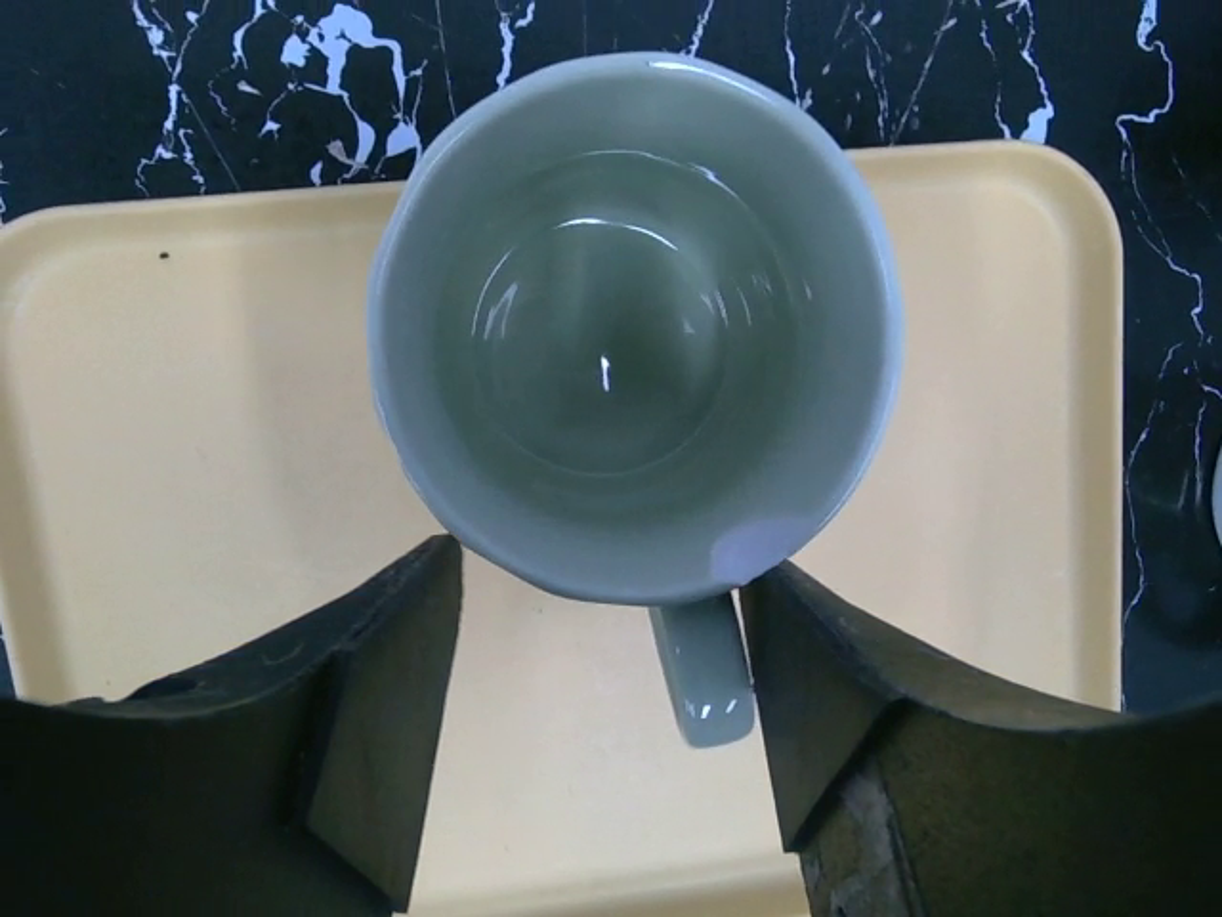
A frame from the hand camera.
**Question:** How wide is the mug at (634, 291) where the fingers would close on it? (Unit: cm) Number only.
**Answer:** 8.3

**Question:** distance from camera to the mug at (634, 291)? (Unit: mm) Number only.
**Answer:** 187

